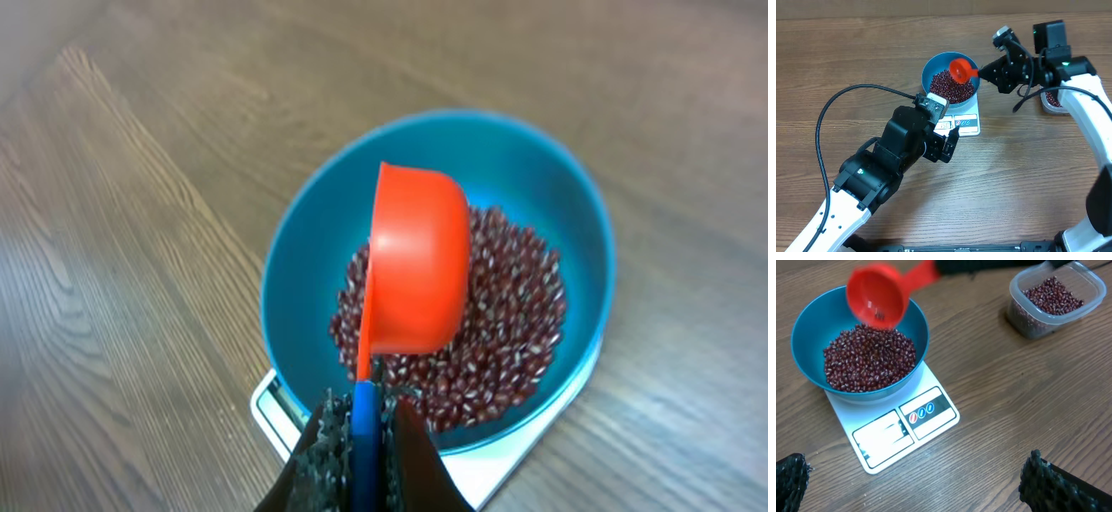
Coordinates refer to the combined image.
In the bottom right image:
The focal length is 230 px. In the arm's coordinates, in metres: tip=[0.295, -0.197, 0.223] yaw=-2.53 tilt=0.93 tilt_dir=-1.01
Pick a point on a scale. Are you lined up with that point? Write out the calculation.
Scale: at (903, 425)
Where the gripper would land, going straight down: (906, 491)
Gap right in the image ~ -0.007 m
Gap up in the image ~ 0.084 m
Image right, in the arm's axes = (cos(yaw), sin(yaw)) = (cos(-2.53), sin(-2.53)) = (-0.819, -0.574)
Image up, in the arm's axes = (-sin(yaw), cos(yaw)) = (0.574, -0.819)
Move = gap right * image right + gap up * image up = -0.007 * (-0.819, -0.574) + 0.084 * (0.574, -0.819) = (0.054, -0.065) m
New position = tip + move = (0.295, -0.197) + (0.054, -0.065) = (0.349, -0.262) m
Length of the move = sqrt(0.054**2 + (-0.065)**2) = 0.085 m
Lined up (within 0.02 m)? 0.085 >= 0.02, so no
